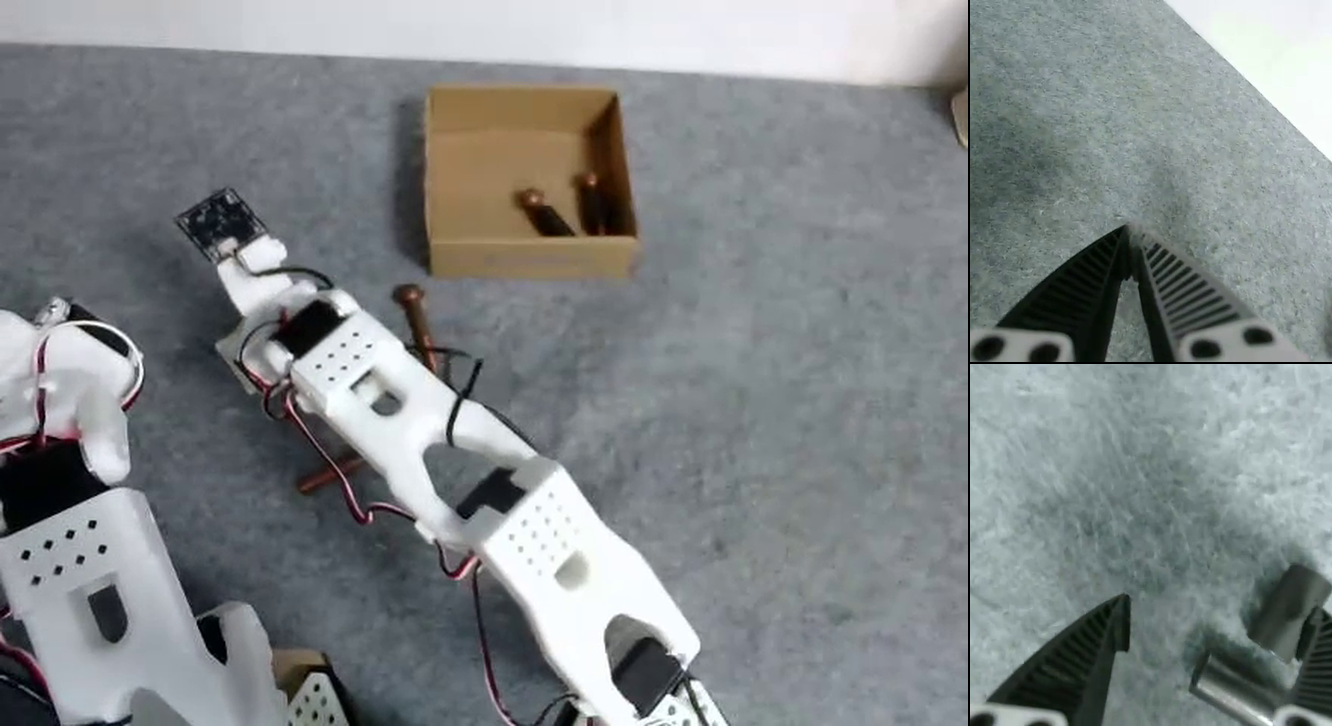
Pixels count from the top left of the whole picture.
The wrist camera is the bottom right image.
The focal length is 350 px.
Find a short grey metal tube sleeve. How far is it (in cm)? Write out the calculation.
Position in the image: (1288, 608)
Opposite edges: (1268, 649), (1312, 569)
Span in the image = sqrt((1312 - 1268)^2 + (649 - 569)^2) = 91 px
Real span: about 3.4 cm
Distance from the camera = focal length * real span / span in the image = 350 * 3.4 / 91 = 13.1 cm
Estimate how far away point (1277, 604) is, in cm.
13.1
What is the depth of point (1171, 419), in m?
0.158
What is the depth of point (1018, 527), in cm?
15.4
